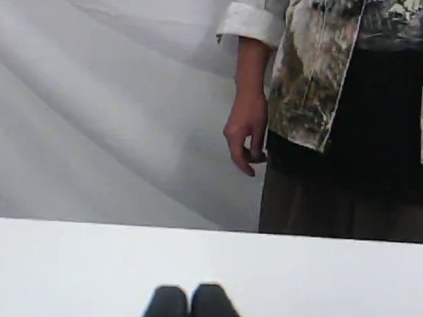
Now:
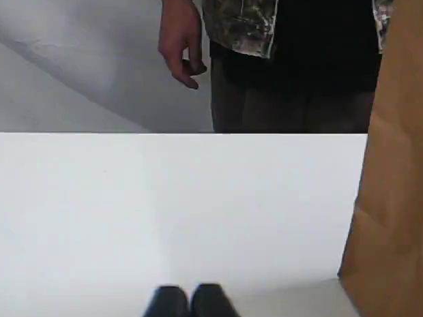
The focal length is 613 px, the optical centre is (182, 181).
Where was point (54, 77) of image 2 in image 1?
[120, 164]
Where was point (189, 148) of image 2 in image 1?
[252, 245]
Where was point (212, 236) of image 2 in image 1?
out of view
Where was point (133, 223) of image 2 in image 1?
out of view
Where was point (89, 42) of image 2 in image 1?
[156, 132]
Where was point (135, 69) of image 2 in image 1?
[198, 160]
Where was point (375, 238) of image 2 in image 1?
out of view
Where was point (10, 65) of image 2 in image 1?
[81, 151]
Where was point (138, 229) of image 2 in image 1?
out of view
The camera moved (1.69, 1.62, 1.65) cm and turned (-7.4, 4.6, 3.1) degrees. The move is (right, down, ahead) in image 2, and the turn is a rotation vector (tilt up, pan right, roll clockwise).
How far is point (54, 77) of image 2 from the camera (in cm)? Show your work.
Same point in image 1: (120, 164)
Lens distortion: small
With the camera's turn undone = (120, 164) rotated by (7.4, -4.6, -3.1) degrees = (66, 88)
Disparity in x = 66 − 54 = 12 px
Pixels from centre = 66 − 182 = -116 px
Depth = (focal length × move right − pixels from centre × move ahead) ÷ disparity = (613 × 1.69 − (-116) × 1.65) ÷ 12 = (1035.97 − (-191.4)) ÷ 12 = 1227.37 ÷ 12 = 102.3 cm
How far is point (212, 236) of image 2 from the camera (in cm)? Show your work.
Same point in image 1: out of view, so can't triangulate
Depth by eye ≈ 51.1 cm
